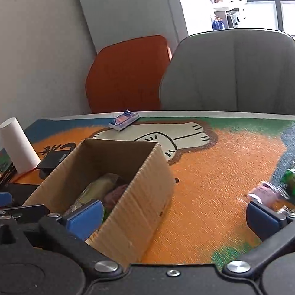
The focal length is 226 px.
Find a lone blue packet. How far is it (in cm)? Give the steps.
Position in the image: (124, 120)
Edges: (111, 128), (135, 113)
Apparent size = √((135 - 111)² + (128 - 113)²) = 28 px
True size ≈ 7.3 cm
Distance from the camera = focal length · true size / apparent size = 226 · 7.3 / 28 = 58.9 cm
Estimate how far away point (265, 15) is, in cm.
240.1
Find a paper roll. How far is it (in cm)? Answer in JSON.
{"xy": [15, 144], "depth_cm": 46.2}
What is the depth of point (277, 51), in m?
0.544
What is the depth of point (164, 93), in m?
0.673
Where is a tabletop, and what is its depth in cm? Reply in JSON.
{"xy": [221, 159], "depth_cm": 39.5}
